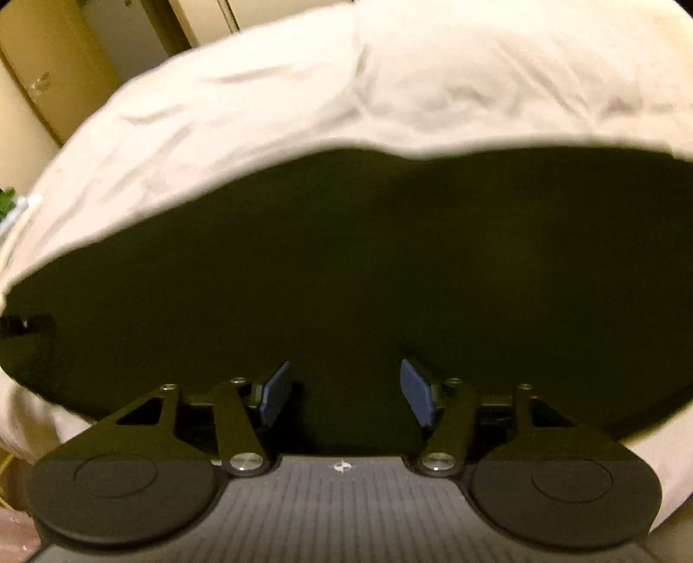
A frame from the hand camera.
The estimated distance from the white sheet at pixel (x=259, y=108) to the surface at (x=437, y=344) is 18.1 inches.
The direct distance between the surface at (x=491, y=215) and the surface at (x=190, y=210) works out to 10.3 inches.
In the real scene, the surface at (x=84, y=346) and the surface at (x=231, y=367) are separated by 7.1 inches, point to point.
In this photo, of the white sheet at pixel (x=259, y=108) and the surface at (x=625, y=274), the one closer to the camera is the surface at (x=625, y=274).
The Euclidean distance from the surface at (x=625, y=274) to the surface at (x=537, y=436) measures 5.9 inches.
